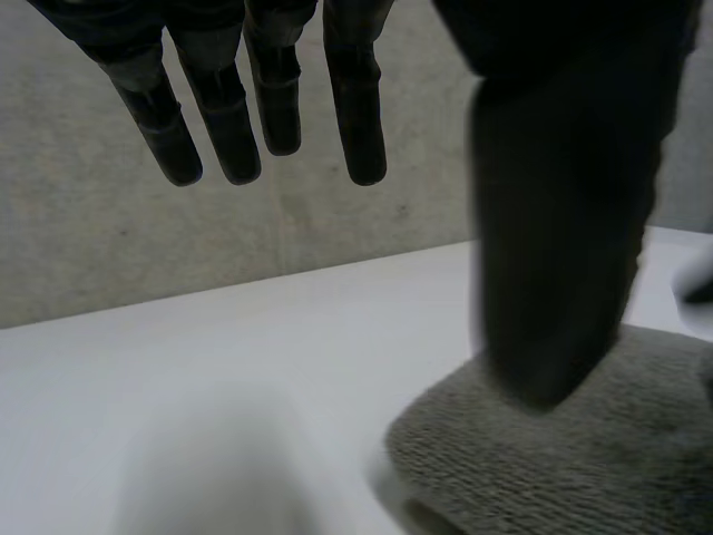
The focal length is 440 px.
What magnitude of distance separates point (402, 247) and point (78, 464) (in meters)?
0.55

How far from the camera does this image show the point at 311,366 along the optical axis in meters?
0.42

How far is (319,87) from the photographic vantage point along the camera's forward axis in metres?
0.64

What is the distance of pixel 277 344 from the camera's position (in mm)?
469

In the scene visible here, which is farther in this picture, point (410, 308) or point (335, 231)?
point (335, 231)

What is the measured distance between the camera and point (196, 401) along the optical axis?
0.38 metres

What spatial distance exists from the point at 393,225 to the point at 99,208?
43.4 centimetres

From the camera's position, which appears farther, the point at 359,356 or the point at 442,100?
the point at 442,100

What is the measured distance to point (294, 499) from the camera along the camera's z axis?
0.27 meters

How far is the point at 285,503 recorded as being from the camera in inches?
10.62

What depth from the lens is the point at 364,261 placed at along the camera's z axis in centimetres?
72.6

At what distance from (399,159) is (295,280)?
0.853 feet

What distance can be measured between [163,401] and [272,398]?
0.323 feet

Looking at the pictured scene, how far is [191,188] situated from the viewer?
1.983ft

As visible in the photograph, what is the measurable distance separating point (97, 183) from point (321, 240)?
0.32 meters

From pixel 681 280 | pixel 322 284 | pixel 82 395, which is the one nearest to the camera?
pixel 82 395

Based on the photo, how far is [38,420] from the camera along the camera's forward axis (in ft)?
1.22

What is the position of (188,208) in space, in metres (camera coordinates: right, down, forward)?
(-0.236, -0.087, 0.610)

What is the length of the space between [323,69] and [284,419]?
0.50 meters

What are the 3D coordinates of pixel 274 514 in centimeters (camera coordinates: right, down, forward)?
(-5.0, 14.7, 26.2)

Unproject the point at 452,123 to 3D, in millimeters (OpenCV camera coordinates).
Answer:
(161, -250, 737)

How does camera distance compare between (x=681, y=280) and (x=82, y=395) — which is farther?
(x=681, y=280)

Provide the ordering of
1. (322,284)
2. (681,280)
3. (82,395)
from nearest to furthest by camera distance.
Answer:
(82,395), (681,280), (322,284)
